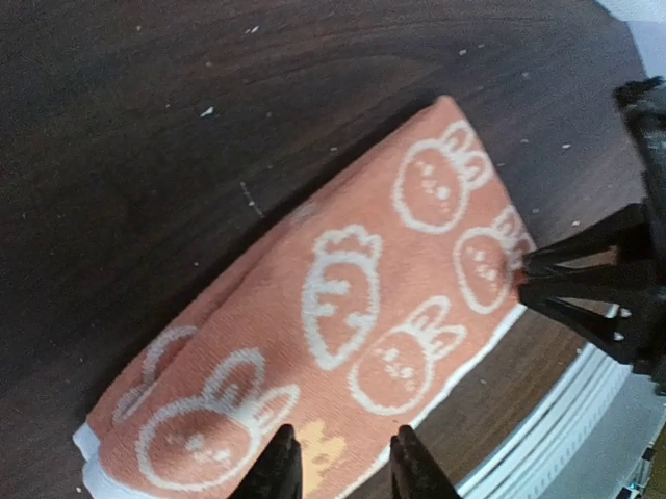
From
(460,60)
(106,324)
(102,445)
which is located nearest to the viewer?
(102,445)

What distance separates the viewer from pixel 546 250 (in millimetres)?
177

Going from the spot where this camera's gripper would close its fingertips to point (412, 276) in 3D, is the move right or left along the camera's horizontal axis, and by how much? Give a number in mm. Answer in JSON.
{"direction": "right", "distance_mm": 32}

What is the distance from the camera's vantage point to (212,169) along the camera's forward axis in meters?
0.137

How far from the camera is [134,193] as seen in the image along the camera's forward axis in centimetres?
12.5

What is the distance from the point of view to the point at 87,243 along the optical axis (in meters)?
0.118

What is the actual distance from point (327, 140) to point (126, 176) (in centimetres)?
9.1

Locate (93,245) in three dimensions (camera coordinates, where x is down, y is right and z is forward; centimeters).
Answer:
(-0.6, -10.2, 11.9)

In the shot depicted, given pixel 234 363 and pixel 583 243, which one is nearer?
pixel 234 363

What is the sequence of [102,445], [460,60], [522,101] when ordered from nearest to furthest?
[102,445], [460,60], [522,101]

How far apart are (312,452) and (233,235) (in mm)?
107

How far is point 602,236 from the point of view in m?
0.153

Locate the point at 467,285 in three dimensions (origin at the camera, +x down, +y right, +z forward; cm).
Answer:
(1.3, 6.7, 17.7)

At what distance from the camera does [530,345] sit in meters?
0.232

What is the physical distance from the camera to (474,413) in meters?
0.212

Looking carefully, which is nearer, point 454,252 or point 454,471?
point 454,252

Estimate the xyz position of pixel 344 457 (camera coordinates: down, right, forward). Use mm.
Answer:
(99, 2, 157)

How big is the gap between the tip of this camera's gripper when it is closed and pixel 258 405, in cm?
4.4

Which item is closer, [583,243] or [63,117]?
[63,117]

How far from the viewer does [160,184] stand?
129 mm

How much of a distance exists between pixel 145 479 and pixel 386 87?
207mm

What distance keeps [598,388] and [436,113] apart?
1.133 feet

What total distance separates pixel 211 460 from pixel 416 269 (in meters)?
0.122

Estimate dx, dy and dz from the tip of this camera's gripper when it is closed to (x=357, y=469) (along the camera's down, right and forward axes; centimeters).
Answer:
(5.7, 0.7, 6.8)

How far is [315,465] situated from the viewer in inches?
5.92

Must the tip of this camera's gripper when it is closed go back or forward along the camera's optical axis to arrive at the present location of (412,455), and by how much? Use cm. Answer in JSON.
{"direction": "back", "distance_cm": 1.9}

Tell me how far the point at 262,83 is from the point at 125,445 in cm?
15.8
